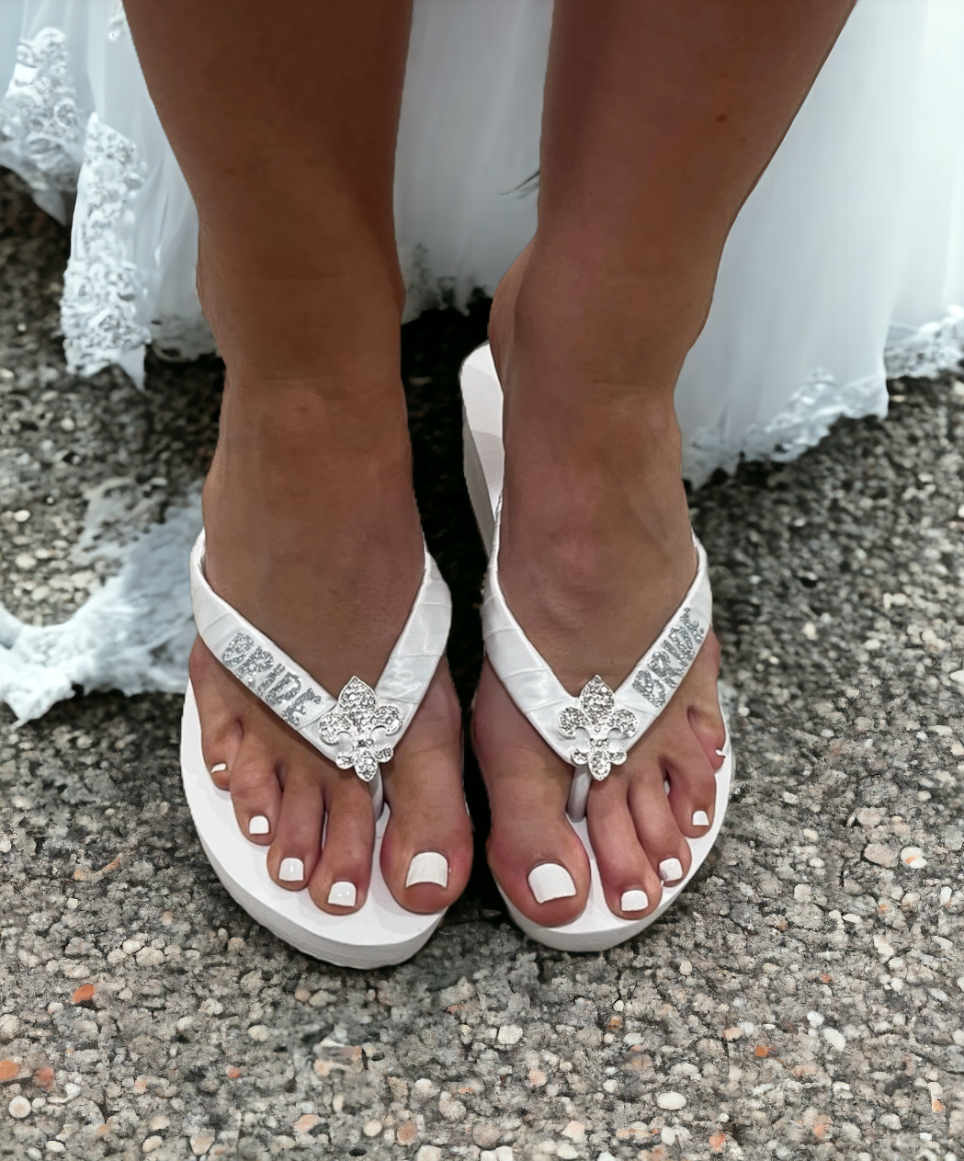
The white platform sole at (484, 507) less wide than 7 inches?
[A] No [B] Yes

[B] Yes

Grasp planning: width of the pair of flip flops at (394, 707)?
[A] 7.9 inches [B] 16.4 inches

[A] 7.9 inches

I'd like to know the width of the toe thong strap at (596, 705).
[A] 7.2 inches [B] 1.5 inches [C] 2.5 inches [D] 4.3 inches

[C] 2.5 inches

Would you say the rhinestone fleur-de-lis ornament at (359, 728) is wider than 0.47 inches?
[A] Yes [B] No

[A] Yes

What is the Euclidean distance between the rhinestone fleur-de-lis ornament at (359, 728) and the white flip flop at (595, 706)?
[A] 4.9 inches [B] 2.1 inches [C] 3.2 inches

[C] 3.2 inches

i need the depth for the white flip flop at (595, 706)
[A] 4.6 inches [B] 13.3 inches [C] 22.5 inches [D] 7.9 inches

[C] 22.5 inches

How far off is the rhinestone fleur-de-lis ornament at (359, 728) from whoever took this picture?
[A] 12.1 inches [B] 22.4 inches

[B] 22.4 inches

Estimate the distance between the camera and the white platform sole at (484, 507).
[A] 46.7 inches [B] 25.6 inches

[B] 25.6 inches

